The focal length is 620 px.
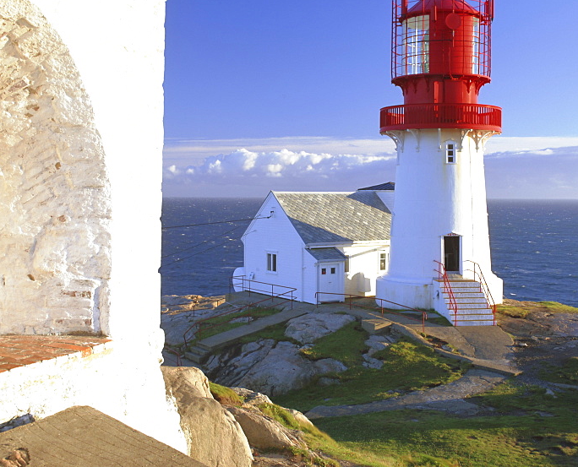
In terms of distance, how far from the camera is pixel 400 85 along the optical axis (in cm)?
2283

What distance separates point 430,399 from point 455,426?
2648 mm

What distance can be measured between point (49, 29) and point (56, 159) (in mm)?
852

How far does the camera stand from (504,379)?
15.8 meters

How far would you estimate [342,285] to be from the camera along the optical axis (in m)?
25.9

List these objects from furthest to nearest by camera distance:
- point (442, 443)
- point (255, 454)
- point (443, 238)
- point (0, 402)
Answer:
point (443, 238) > point (442, 443) > point (255, 454) > point (0, 402)

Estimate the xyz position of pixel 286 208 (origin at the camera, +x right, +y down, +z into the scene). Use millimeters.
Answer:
(-78, -1114, 27391)

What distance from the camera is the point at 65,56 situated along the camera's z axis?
411 centimetres

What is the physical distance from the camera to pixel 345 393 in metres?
16.2

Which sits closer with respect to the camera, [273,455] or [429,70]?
[273,455]

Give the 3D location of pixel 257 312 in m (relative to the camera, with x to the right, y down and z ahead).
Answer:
(-1.23, 3.11, 24.51)

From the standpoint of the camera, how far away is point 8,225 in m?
4.45

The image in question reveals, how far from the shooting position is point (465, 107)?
71.7 ft

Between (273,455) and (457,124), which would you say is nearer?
(273,455)

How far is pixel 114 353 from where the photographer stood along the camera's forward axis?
14.6 feet

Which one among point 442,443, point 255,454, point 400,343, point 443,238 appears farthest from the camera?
point 443,238

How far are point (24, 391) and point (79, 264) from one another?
1.03m

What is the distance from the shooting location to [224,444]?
5.72 meters

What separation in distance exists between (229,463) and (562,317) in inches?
771

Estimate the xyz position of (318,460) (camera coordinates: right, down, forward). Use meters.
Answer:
(0.35, 2.69, 7.37)

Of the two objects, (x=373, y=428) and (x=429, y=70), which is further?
(x=429, y=70)

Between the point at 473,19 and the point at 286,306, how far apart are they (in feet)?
42.3

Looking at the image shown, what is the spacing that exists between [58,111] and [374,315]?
741 inches
